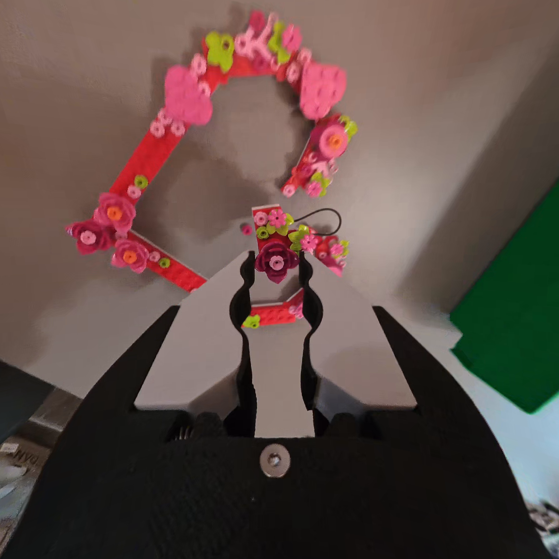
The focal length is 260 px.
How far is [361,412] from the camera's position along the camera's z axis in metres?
0.064

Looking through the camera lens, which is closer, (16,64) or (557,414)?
(16,64)

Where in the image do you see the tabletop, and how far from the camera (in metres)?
(65,48), 0.135 metres

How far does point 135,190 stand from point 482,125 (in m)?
0.234

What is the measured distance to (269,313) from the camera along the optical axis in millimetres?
228

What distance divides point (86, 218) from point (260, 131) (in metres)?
0.131

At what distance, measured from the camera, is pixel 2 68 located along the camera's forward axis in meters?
0.135

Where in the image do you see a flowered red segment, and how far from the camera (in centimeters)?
[271, 235], 14.8 centimeters

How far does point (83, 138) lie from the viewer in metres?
0.155

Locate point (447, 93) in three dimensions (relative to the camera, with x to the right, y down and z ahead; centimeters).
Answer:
(10.6, -11.8, 16.6)

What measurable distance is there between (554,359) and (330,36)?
243 millimetres

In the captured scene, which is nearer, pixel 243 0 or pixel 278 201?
pixel 243 0

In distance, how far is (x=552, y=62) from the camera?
16.4 cm

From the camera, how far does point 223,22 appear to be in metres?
0.137

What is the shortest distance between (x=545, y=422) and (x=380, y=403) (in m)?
0.620

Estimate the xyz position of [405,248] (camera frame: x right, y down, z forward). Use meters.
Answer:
(0.105, -0.026, 0.222)

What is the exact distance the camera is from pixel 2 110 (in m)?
0.144

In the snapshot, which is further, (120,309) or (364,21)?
(120,309)

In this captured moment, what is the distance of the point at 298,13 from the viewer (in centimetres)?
13.9
